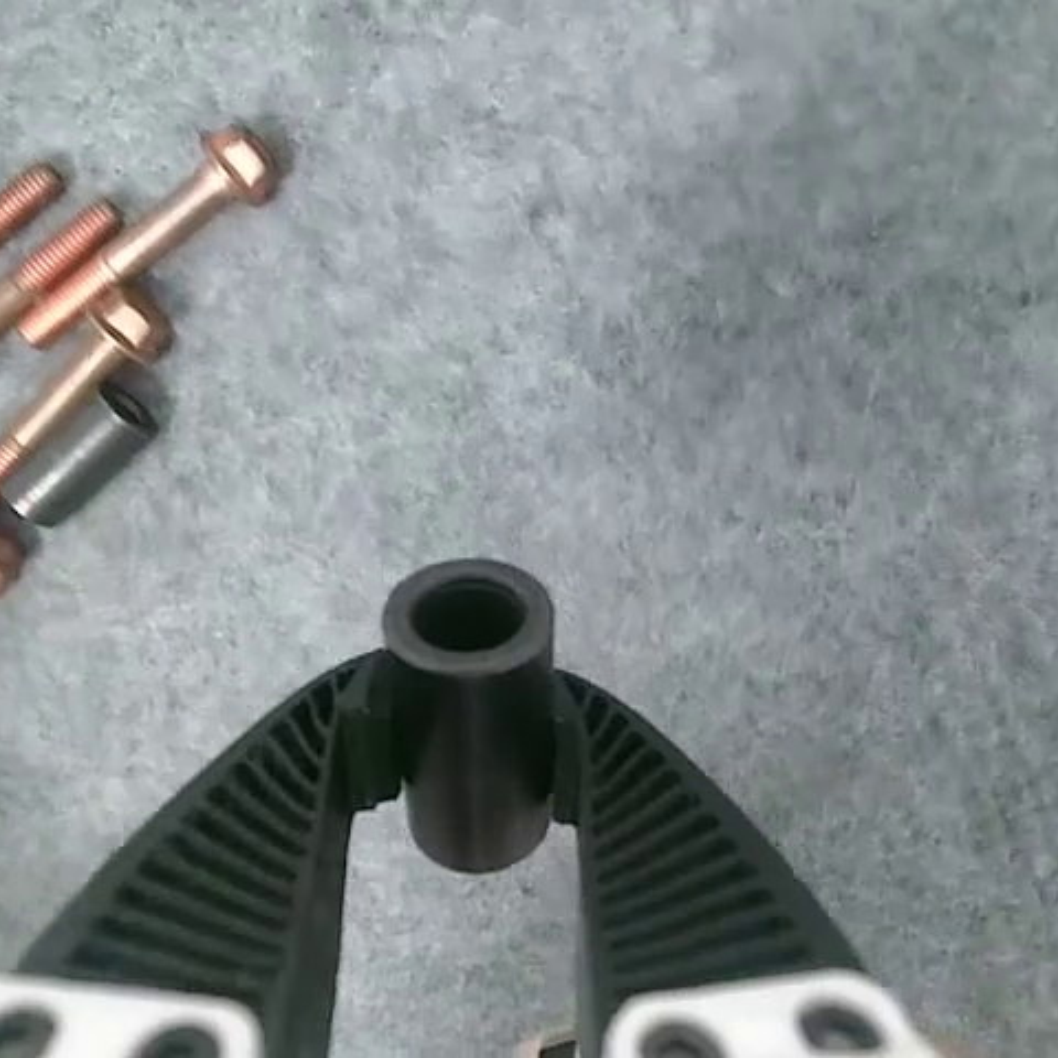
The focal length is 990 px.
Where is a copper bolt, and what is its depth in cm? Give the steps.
Location: (239, 170)
Edges: (62, 284), (265, 148)
Span in pixels = sqrt((265 - 62)^2 + (284 - 148)^2) = 244 px
Actual span: about 6.0 cm
Depth = focal length * actual span / span in pixels = 990 * 6.0 / 244 = 24.3 cm
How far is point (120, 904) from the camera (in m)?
0.086
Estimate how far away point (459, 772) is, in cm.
11.7
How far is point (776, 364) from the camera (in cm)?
22.4
